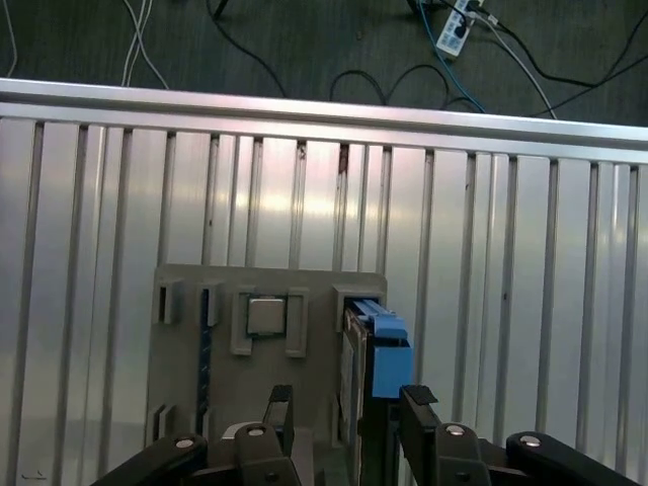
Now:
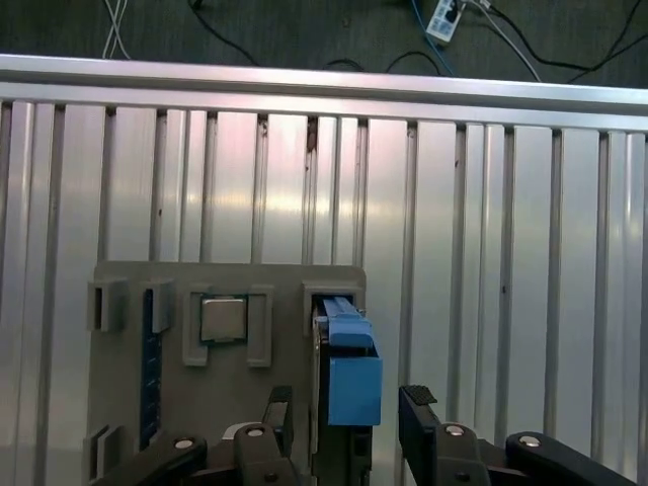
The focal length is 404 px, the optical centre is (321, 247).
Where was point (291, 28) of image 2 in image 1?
[306, 40]
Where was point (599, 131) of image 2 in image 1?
[591, 161]
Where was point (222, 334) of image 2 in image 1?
[265, 329]
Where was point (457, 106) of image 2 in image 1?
[468, 137]
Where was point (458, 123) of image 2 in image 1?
[469, 151]
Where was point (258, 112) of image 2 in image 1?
[298, 139]
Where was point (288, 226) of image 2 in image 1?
[321, 236]
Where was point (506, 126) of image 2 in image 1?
[510, 155]
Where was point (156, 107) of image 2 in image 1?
[210, 132]
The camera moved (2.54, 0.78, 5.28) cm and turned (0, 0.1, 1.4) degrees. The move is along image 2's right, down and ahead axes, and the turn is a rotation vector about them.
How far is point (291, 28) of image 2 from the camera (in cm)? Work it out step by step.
Match in image 1: (306, 40)
Lens distortion: small
Corrected for the turn = (306, 40) rotated by (0, -0.1, -1.4) degrees = (300, 40)
Shift in y = 40 − 28 = 12 px
Pixels from centre = 40 − 247 = -207 px
Depth = (focal length × move down − pixels from centre × move ahead) / shift = (404 × 0.78 − (-207) × 5.28) / 12 = (315.12 − (-1092.96)) / 12 = 1408.08 / 12 = 117.3 cm
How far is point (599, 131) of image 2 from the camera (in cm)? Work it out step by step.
Match in image 1: (591, 161)
Lens distortion: small
Corrected for the turn = (591, 161) rotated by (0, -0.1, -1.4) degrees = (588, 155)
Shift in y = 155 − 131 = 24 px
Pixels from centre = 155 − 247 = -92 px
Depth = (focal length × move down − pixels from centre × move ahead) / shift = (404 × 0.78 − (-92) × 5.28) / 24 = (315.12 − (-485.76)) / 24 = 800.88 / 24 = 33.4 cm
